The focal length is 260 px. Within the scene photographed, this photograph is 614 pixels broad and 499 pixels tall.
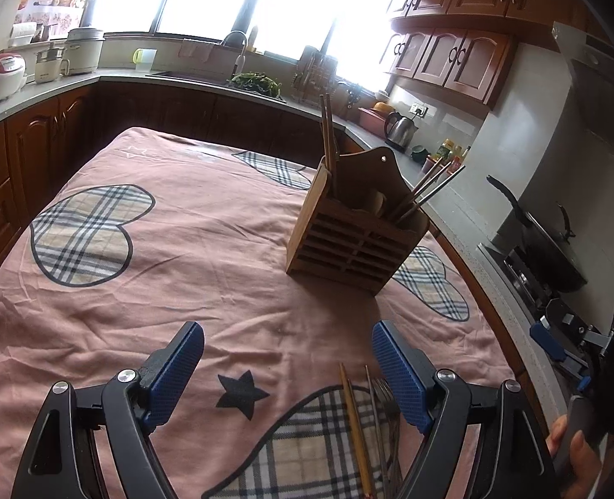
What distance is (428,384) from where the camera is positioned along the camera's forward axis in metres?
0.071

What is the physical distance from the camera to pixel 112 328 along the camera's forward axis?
0.175m

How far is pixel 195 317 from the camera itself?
225 mm

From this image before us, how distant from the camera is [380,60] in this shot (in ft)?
5.035

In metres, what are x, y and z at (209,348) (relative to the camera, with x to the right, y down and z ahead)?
(-0.085, 0.088, 0.208)

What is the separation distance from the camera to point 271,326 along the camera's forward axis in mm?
259

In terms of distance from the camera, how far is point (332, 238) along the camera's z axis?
1.002ft

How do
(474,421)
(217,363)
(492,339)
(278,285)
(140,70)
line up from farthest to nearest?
(140,70)
(492,339)
(278,285)
(217,363)
(474,421)

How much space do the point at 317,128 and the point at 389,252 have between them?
1.194 m

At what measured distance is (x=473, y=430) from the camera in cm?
22.9

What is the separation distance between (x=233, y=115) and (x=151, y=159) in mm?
927

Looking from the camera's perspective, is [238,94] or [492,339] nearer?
[492,339]

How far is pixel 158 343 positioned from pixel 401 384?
196mm

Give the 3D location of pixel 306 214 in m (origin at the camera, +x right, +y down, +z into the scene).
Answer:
(-0.001, -0.042, 0.311)

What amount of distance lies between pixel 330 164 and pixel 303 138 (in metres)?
1.182

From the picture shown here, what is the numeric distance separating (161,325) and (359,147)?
1184 mm

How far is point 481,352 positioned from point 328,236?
352 millimetres

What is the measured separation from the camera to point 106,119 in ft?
3.191

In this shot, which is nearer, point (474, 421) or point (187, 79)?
point (474, 421)

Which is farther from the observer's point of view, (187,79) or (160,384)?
(187,79)

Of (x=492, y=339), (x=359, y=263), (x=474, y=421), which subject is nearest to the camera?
(x=474, y=421)

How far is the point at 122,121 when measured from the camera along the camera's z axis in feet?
3.337

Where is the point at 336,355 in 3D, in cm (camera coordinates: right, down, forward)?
(3.3, 11.3, 26.1)
